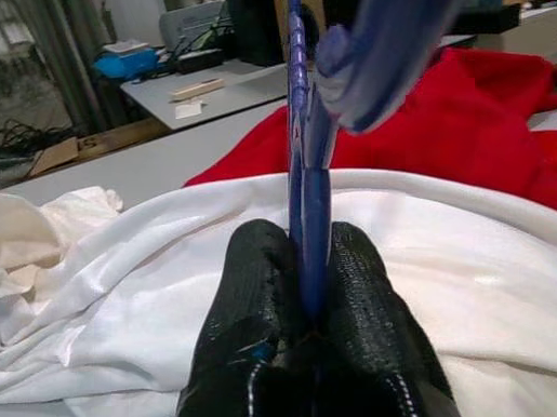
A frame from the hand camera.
The z-distance from the camera to the spot at [526, 80] is 48.0 cm.
In camera coordinates, the spot at [398, 153] has a depth of 24.8 cm.
The spot at [474, 173] is at a depth of 23.4 cm.
From the spot at [398, 153] to the spot at [90, 267] it is 19.5 cm.
The actual distance between the spot at [65, 416] and the spot at [526, 80] is close to 51.8 cm.
